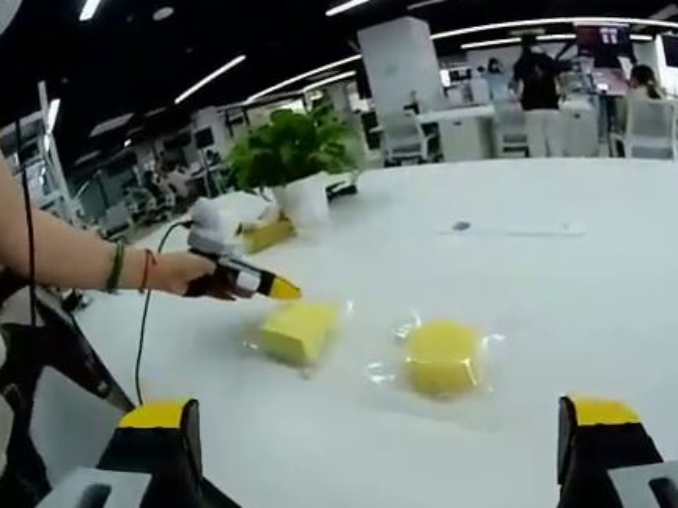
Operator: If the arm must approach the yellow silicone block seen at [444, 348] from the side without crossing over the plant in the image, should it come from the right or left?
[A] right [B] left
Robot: [A]
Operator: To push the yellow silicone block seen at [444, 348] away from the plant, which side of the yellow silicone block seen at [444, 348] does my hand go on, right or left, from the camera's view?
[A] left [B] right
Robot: [A]
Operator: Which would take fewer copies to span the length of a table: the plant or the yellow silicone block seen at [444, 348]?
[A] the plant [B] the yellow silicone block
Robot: [A]
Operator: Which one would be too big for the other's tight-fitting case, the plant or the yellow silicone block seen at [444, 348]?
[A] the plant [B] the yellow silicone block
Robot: [A]
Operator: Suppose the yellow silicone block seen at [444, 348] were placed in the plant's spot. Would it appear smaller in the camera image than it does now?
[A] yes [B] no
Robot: [A]
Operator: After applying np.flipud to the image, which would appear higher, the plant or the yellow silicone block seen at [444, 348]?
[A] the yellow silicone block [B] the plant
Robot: [A]
